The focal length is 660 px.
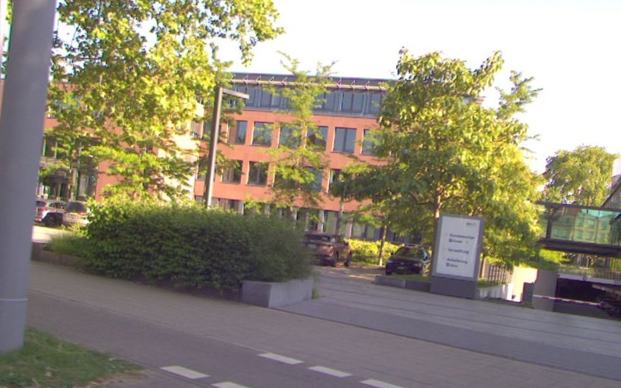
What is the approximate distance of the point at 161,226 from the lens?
13.6 m

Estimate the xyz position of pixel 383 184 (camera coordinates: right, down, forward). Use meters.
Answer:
(2.32, -0.27, 20.94)

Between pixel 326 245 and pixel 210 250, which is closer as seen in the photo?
pixel 210 250

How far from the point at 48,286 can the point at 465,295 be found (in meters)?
12.4

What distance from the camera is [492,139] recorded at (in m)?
21.9

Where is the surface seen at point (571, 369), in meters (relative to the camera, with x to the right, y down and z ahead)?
(3.65, 2.36, 8.89)

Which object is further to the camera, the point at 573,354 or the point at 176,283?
the point at 176,283

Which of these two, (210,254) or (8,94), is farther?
(210,254)

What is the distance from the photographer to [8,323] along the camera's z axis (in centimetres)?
602

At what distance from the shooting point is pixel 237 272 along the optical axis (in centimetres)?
1221

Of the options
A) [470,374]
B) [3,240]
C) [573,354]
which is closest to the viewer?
[3,240]

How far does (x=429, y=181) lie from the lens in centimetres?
2137

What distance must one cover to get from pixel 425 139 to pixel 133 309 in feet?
44.5

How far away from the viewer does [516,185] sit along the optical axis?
25625 mm

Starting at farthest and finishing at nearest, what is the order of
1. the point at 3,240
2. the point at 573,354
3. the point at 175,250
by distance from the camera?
the point at 175,250
the point at 573,354
the point at 3,240

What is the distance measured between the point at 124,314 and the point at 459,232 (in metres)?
12.8

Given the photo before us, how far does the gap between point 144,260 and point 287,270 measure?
311cm

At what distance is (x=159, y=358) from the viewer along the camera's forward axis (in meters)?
6.89

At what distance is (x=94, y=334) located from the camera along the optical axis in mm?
7906

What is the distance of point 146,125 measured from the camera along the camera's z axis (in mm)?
18789

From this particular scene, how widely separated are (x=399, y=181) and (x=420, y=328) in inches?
436

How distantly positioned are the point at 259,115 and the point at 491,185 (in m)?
46.9

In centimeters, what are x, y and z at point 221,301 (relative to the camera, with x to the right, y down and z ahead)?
(-168, 198, 1248)
